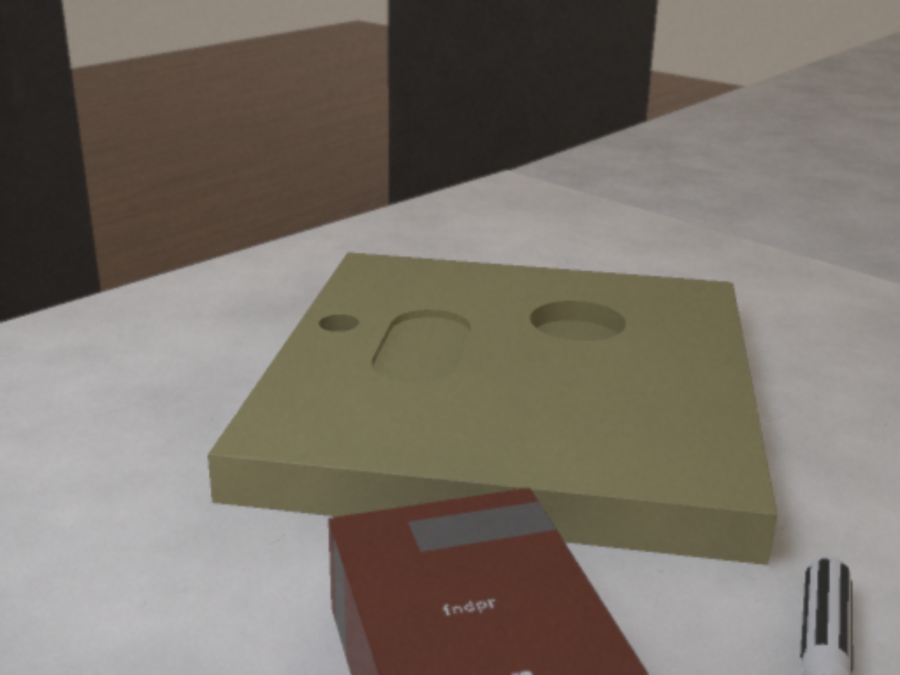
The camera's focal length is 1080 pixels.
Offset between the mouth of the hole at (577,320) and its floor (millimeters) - 11 millimeters
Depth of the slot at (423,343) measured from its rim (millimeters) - 4 millimeters
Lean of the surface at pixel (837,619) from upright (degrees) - 80°
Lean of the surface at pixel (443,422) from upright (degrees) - 90°
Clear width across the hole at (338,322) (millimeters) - 20 millimeters
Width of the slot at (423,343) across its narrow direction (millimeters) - 39 millimeters
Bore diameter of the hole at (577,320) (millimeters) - 47 millimeters
